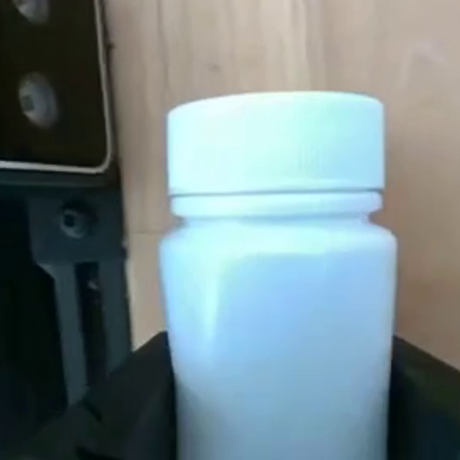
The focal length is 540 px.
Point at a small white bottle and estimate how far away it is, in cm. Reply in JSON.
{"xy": [279, 326], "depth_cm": 7.7}
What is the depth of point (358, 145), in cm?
7.8
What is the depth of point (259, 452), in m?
0.080
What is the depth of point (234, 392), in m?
0.080
